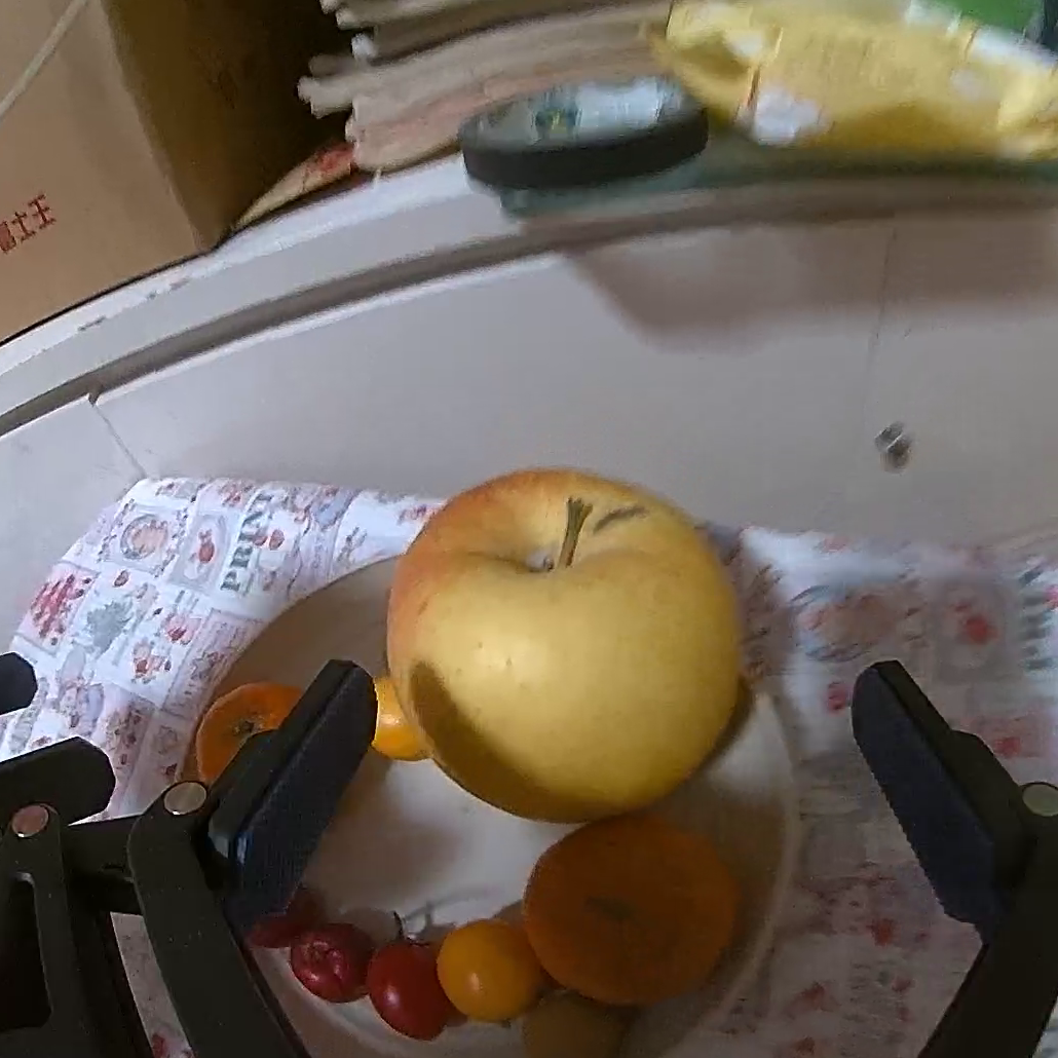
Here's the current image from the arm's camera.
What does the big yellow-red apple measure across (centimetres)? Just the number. 8.4
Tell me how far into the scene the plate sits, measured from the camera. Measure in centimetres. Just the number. 16.8
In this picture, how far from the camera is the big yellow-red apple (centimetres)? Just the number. 12.9
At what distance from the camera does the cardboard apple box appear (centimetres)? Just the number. 18.6
